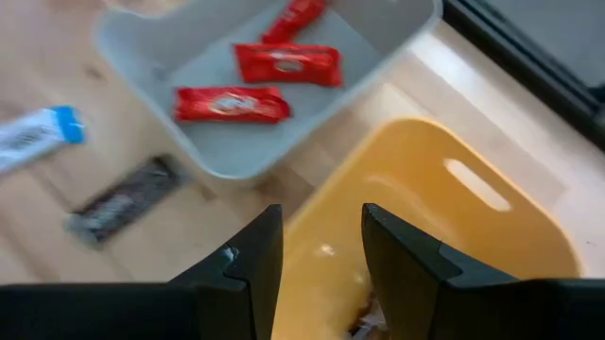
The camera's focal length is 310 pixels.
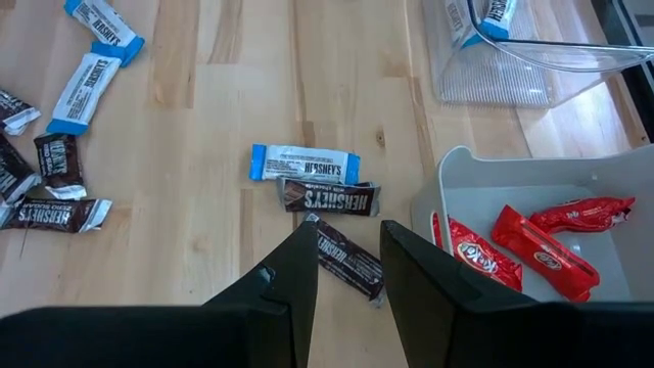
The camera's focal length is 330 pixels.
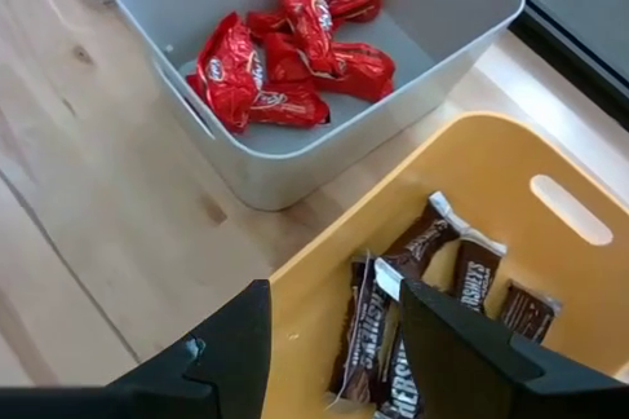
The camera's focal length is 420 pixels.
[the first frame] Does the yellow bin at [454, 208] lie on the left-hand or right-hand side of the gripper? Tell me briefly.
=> From what I can see, right.
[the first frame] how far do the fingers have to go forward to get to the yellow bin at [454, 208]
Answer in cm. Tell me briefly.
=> That'd be 10.4 cm.
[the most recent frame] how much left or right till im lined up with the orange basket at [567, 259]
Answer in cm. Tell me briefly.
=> 13.0 cm right or so.
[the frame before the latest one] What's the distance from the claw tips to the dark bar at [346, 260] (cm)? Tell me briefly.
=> Around 15.8 cm, I'd say.
